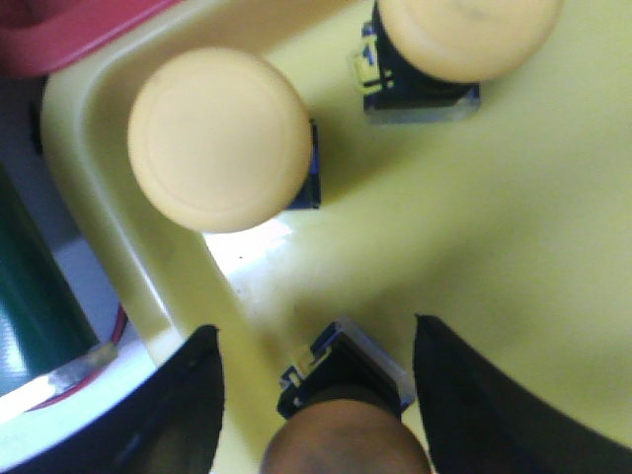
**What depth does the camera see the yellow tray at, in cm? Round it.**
The depth of the yellow tray is 18 centimeters.

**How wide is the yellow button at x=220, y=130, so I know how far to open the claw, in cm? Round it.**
For the yellow button at x=220, y=130, the width is 4 centimeters.

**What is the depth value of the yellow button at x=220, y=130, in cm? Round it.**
Measured from the camera, the yellow button at x=220, y=130 is 10 centimeters away.

